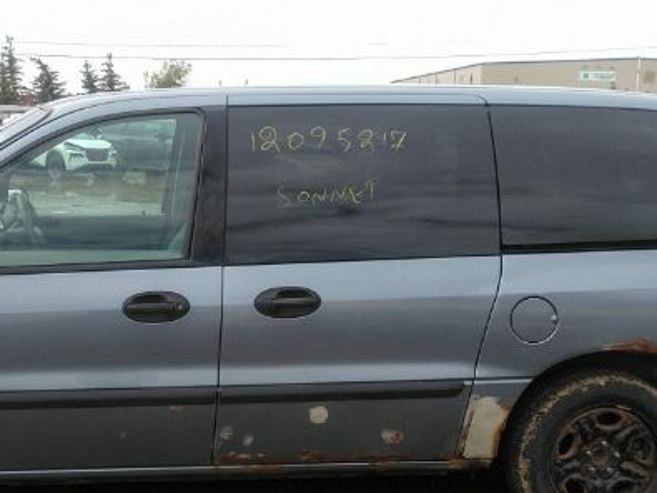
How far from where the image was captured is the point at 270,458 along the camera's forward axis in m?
3.71

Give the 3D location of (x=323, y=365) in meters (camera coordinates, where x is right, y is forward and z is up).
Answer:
(-0.02, 3.66, -0.44)

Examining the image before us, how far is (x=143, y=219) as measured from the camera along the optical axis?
3673 mm

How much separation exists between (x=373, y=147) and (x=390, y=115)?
0.52 ft

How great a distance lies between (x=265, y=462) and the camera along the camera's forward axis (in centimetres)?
372

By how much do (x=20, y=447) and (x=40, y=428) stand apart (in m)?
0.11

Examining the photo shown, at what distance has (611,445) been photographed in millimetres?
4007

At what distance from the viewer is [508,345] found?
151 inches

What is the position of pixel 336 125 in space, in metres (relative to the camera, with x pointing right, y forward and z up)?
(0.02, 3.86, 0.46)

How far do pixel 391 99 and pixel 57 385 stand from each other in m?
1.71

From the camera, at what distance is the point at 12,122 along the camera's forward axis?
3.94 metres

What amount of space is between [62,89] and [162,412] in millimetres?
72983

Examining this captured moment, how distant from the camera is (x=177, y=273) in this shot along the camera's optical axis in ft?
11.7

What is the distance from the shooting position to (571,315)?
388cm

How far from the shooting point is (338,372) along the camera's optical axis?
367cm

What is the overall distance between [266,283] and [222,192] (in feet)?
1.27

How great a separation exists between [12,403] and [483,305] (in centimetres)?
179

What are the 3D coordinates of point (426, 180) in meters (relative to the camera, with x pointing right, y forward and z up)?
(0.37, 3.89, 0.25)
